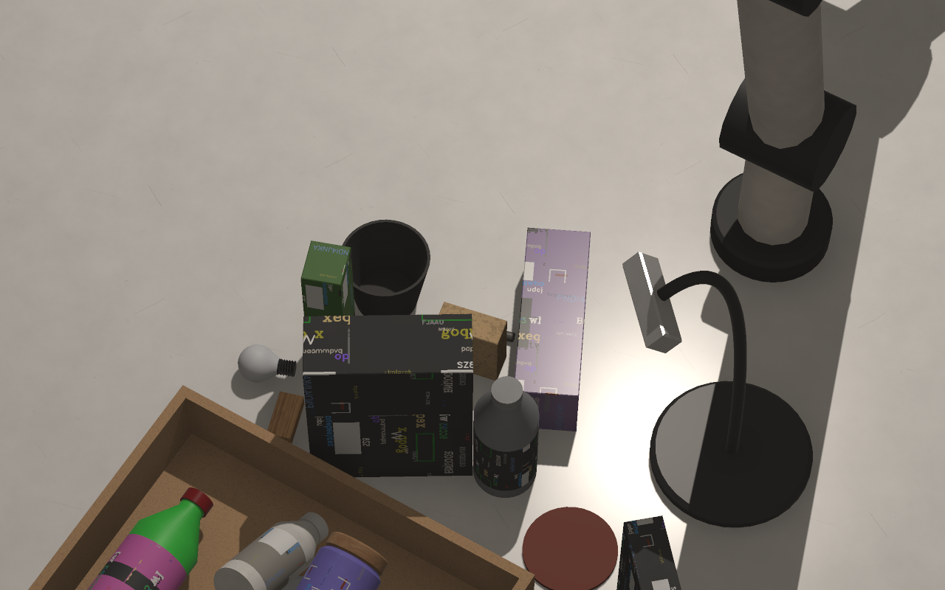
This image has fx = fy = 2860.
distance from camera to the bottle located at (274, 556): 270 centimetres.
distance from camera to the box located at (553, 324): 285 centimetres.
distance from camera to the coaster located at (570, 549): 279 centimetres.
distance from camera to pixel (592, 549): 279 centimetres.
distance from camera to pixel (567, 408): 283 centimetres.
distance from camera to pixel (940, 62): 311 centimetres.
